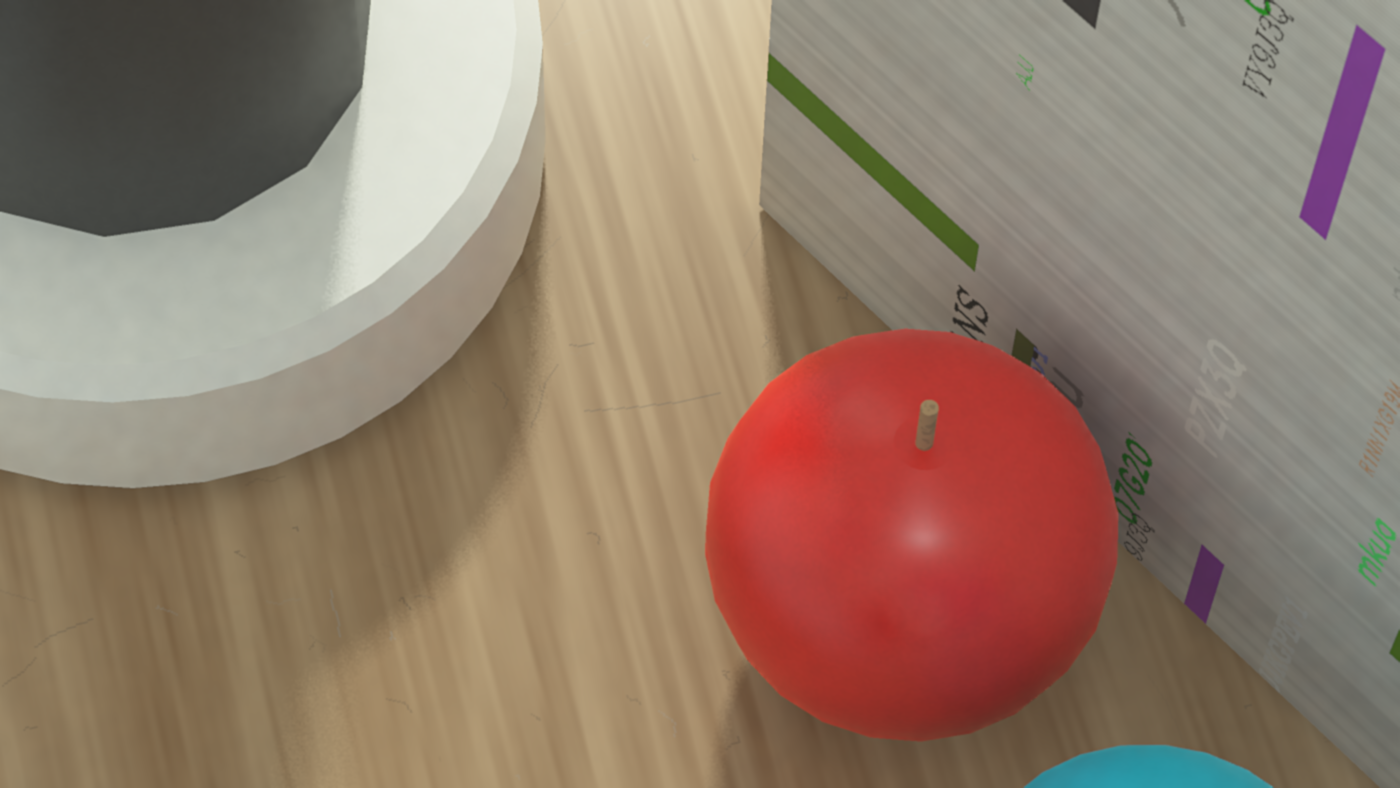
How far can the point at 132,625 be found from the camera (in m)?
0.569

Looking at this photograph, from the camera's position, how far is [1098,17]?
48.5cm

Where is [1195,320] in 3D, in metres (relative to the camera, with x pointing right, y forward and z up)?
(0.068, 0.515, 0.010)

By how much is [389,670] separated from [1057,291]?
0.382 feet

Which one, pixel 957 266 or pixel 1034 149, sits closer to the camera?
pixel 1034 149

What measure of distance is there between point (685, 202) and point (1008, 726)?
4.13 inches

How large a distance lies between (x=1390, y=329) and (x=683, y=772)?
0.139 meters

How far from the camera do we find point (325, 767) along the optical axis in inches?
21.99

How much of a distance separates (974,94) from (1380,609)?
3.62 inches

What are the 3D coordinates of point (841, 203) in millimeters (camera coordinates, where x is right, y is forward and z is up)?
(22, 582, 30)

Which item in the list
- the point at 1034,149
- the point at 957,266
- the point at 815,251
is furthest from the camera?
the point at 815,251

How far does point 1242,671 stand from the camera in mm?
569

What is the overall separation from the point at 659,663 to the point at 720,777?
0.068ft

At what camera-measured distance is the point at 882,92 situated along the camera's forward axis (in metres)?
0.548

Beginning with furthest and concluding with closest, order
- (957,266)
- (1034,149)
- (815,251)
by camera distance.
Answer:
(815,251)
(957,266)
(1034,149)

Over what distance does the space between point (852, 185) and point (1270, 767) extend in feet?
0.357

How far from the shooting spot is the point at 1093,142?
0.507 metres

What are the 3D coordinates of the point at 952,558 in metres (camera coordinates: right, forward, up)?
(0.035, 0.519, -0.023)

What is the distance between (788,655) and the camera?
531 millimetres

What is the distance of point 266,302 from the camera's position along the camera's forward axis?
0.557m

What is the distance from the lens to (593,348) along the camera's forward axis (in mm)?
595
